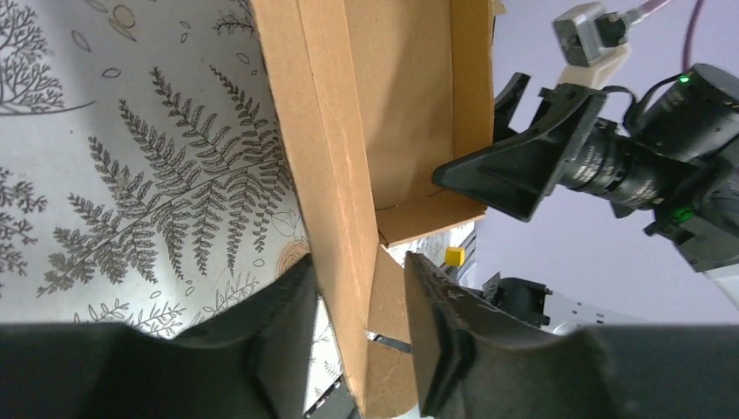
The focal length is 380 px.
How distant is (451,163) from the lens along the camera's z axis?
28.2cm

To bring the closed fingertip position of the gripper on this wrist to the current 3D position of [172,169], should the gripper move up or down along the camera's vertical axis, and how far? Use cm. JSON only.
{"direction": "up", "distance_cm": 3.7}

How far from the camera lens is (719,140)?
0.879 ft

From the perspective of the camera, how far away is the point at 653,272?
0.714 meters

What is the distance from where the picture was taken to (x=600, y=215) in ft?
2.416

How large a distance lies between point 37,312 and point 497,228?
2.647 ft

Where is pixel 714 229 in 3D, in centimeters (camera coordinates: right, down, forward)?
(27.3, 1.2, 29.5)

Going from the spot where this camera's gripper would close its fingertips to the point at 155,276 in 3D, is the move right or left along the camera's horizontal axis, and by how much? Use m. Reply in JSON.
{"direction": "left", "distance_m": 0.089}

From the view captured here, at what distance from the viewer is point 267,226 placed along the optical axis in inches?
8.54

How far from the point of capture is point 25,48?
0.365 ft

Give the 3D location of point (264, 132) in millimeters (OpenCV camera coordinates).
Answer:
(-59, -45, 207)

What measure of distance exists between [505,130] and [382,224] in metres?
0.160

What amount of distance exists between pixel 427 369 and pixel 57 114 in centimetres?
13.8

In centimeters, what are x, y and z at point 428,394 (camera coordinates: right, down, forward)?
(1.4, 4.4, 9.1)

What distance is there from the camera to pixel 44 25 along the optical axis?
115 mm

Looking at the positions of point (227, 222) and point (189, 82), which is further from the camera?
point (227, 222)

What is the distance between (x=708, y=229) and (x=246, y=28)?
0.366 m

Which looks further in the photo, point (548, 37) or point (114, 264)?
point (548, 37)

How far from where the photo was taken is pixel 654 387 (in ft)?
0.098

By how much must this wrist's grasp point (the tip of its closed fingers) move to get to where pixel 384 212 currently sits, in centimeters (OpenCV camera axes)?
(1.3, -2.0, 16.5)

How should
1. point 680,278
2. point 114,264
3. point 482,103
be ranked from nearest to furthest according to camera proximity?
1. point 114,264
2. point 482,103
3. point 680,278

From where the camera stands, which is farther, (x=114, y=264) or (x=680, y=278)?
(x=680, y=278)

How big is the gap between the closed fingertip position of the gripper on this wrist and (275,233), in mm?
93

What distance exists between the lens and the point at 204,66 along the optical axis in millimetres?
168

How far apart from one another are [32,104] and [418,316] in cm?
13.4

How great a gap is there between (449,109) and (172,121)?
0.709 feet

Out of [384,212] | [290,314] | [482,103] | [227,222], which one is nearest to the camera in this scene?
[290,314]
